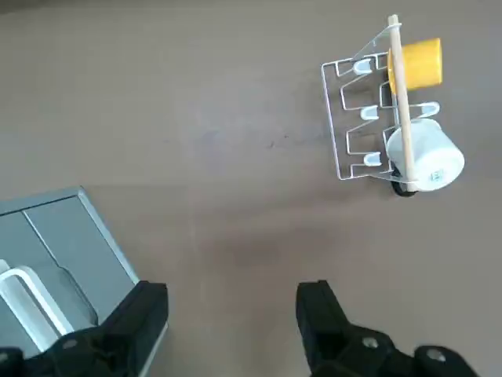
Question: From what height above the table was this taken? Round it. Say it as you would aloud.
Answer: Sixty-one centimetres.

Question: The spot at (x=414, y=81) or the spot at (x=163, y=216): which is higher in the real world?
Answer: The spot at (x=414, y=81).

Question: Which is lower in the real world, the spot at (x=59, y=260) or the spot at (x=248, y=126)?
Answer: The spot at (x=248, y=126).

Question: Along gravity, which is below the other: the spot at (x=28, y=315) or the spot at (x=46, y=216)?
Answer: The spot at (x=46, y=216).

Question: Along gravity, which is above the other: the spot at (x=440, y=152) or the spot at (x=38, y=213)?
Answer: The spot at (x=440, y=152).

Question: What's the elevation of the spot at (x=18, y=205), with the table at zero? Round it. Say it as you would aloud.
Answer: Sixteen centimetres.

